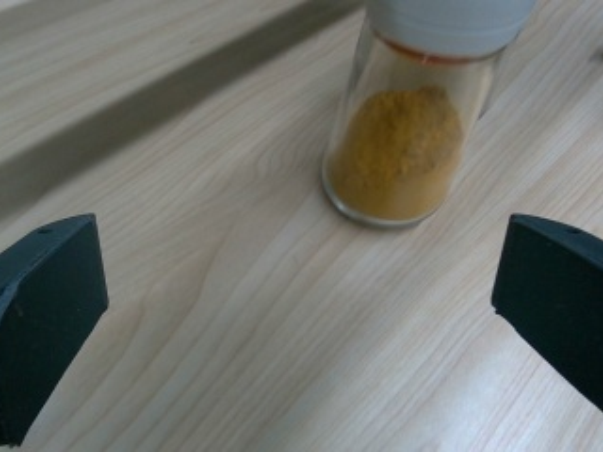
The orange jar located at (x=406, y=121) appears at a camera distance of 194 mm.
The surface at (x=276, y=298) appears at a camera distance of 209 mm.
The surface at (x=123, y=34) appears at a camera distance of 338 mm.
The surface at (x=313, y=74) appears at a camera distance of 320 mm.
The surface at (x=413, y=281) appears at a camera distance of 223 mm.
